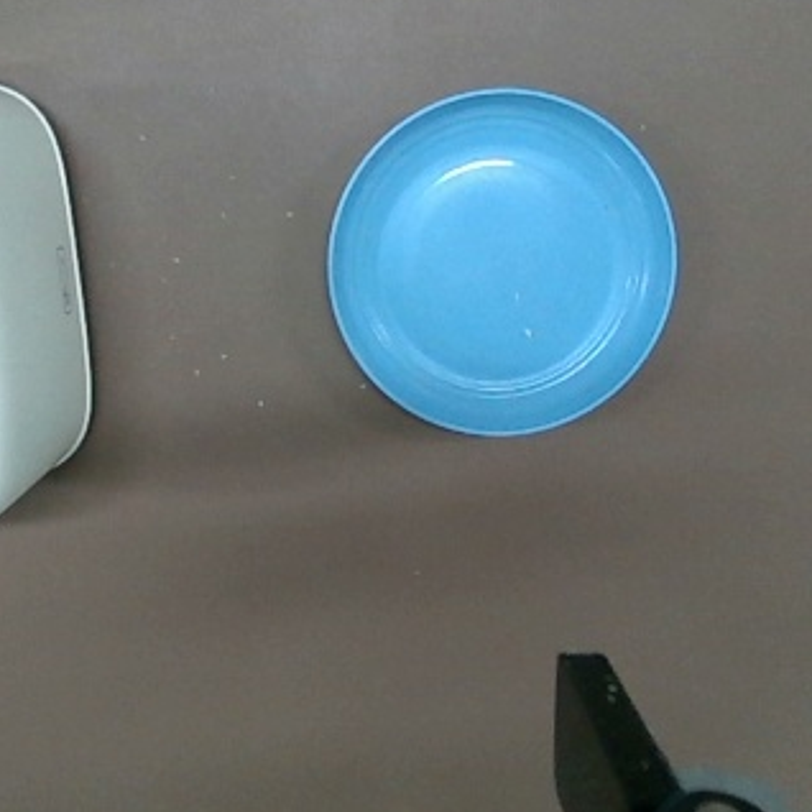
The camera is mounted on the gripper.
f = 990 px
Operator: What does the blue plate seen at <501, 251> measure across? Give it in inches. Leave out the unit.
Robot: 7.8
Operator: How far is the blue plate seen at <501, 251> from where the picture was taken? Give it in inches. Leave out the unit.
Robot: 22.8
